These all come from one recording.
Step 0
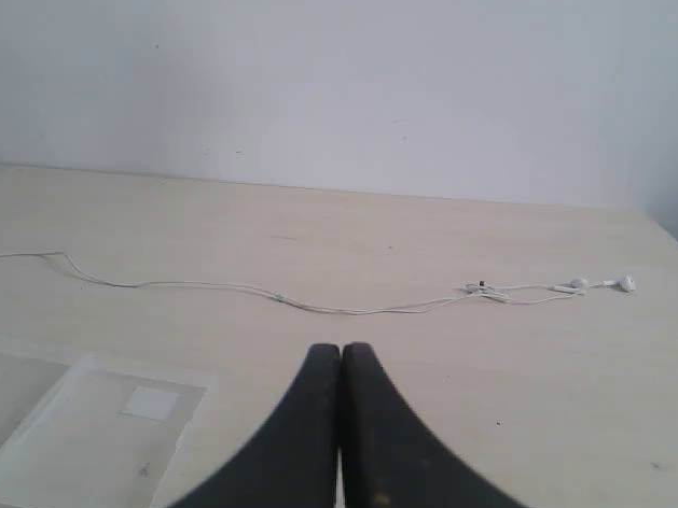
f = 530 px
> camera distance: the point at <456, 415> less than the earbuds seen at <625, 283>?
Yes
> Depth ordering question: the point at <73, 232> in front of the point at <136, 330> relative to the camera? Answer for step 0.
No
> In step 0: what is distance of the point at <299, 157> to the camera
67.4 cm
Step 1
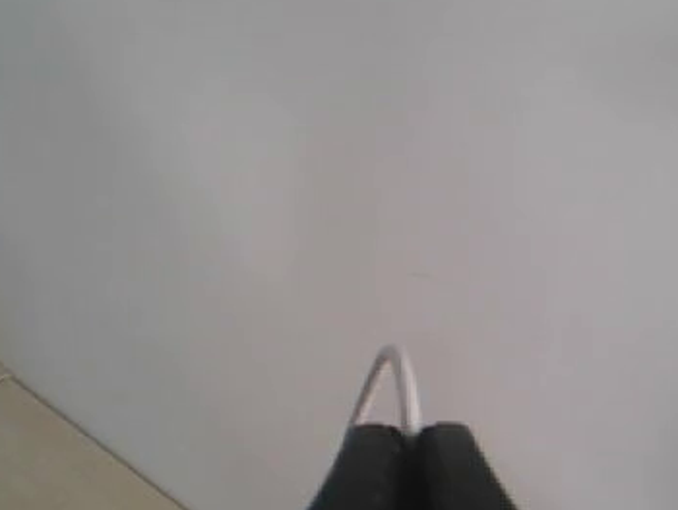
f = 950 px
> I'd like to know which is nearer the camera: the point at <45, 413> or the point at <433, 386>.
The point at <433, 386>
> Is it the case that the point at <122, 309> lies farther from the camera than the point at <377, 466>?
Yes
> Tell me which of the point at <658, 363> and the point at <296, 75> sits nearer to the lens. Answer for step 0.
The point at <658, 363>
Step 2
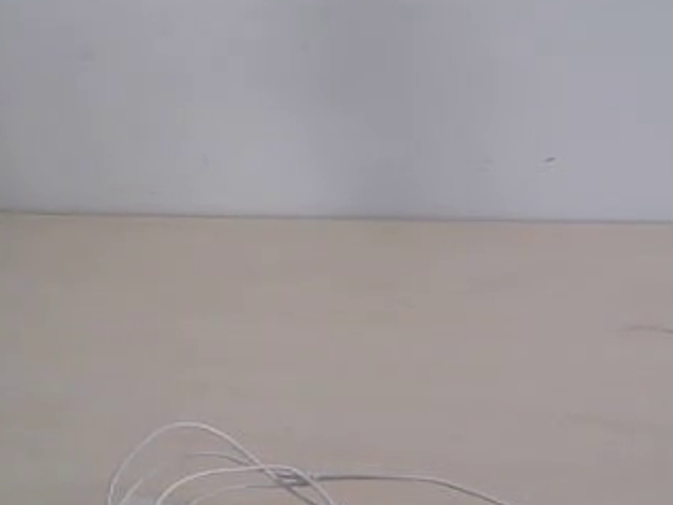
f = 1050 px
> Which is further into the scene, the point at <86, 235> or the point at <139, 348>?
The point at <86, 235>
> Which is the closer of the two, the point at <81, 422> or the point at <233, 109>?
The point at <81, 422>
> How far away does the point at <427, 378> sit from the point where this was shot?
54.3 cm
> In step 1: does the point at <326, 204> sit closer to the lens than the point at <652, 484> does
No
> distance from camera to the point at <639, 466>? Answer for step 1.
56.3 cm
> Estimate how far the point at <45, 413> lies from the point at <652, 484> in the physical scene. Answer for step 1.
70.5 cm
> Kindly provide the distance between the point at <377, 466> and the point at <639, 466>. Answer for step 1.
50.2 cm
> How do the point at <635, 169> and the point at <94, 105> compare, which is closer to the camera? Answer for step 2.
The point at <635, 169>
